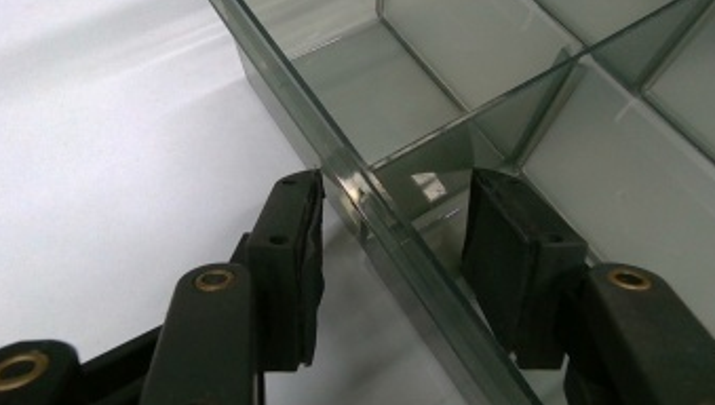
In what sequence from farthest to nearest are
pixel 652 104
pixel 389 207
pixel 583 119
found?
pixel 652 104
pixel 583 119
pixel 389 207

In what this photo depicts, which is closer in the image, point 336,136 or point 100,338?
point 336,136

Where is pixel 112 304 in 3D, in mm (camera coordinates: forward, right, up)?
(105, -56, -23)

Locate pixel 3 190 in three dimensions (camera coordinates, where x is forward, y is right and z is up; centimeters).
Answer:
(11.6, -9.0, 0.3)

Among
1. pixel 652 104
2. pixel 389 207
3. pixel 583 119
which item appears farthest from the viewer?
pixel 652 104

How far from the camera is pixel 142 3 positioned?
0.481 feet

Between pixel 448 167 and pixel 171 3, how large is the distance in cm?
11.3

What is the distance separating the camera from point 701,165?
7.5 centimetres

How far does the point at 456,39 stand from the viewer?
4.55 inches

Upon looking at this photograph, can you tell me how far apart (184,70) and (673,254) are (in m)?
0.130

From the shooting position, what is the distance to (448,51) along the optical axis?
122mm

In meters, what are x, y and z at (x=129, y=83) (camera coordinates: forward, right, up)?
(0.132, -0.065, 0.034)

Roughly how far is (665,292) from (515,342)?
2.3 centimetres

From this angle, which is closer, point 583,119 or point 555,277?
point 555,277

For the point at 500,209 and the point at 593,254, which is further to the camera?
the point at 593,254

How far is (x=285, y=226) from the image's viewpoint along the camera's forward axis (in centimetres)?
7.4

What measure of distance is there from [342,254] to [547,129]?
0.055 m

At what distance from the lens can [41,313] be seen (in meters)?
0.103

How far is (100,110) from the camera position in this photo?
12.8cm

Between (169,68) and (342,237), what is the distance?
7.4 cm

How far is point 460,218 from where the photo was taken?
0.347 ft

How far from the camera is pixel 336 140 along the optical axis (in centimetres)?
7.1

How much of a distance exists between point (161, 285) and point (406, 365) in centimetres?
5.9
